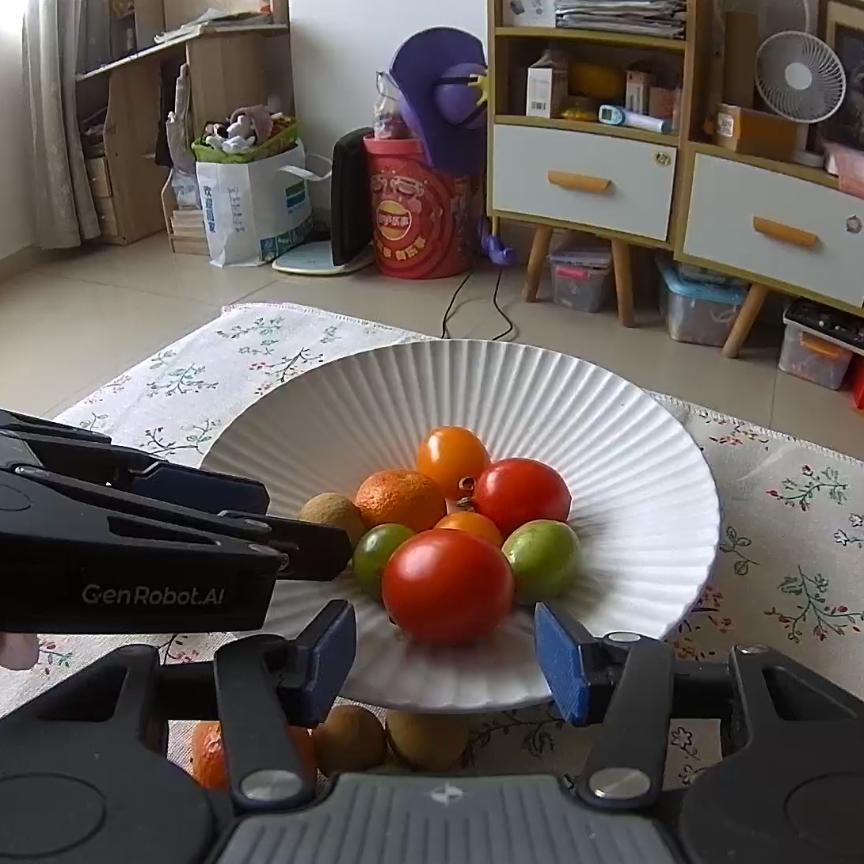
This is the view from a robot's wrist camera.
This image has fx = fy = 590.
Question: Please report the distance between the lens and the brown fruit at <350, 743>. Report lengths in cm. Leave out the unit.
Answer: 16.5

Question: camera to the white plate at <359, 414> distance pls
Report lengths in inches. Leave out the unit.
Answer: 11.3

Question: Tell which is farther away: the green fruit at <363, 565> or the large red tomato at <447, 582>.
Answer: green fruit

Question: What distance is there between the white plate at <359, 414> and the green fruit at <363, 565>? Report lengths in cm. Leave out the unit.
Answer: 10.3

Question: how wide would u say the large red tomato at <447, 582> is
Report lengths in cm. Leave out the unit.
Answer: 3.9

